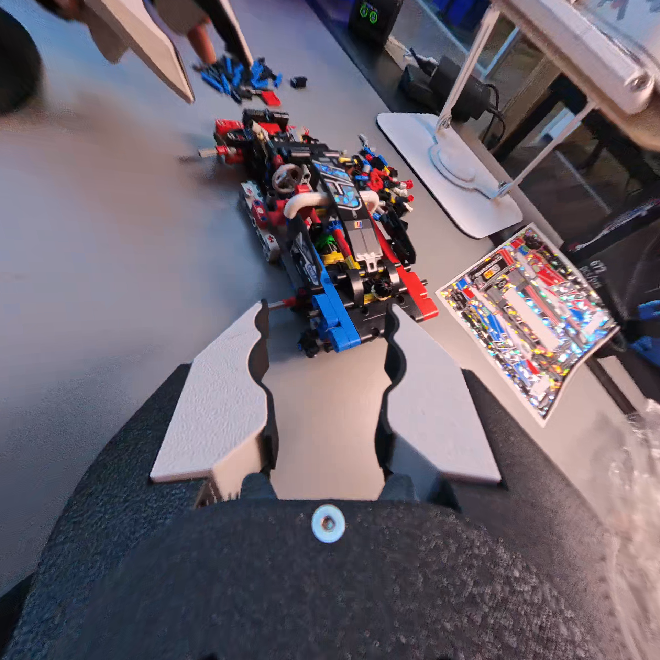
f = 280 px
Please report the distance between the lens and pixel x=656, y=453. Depth: 25.0 centimetres.
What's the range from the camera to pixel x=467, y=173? It's 38.7 centimetres away.
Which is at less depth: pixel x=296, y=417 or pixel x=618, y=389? Pixel x=296, y=417.
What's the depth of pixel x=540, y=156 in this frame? 32.8 centimetres or so.
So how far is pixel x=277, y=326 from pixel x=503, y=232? I'd say 35.5 centimetres.
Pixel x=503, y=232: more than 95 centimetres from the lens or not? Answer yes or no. no
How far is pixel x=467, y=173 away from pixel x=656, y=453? Just about 37.2 centimetres.
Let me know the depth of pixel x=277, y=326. Around 20.4 centimetres.
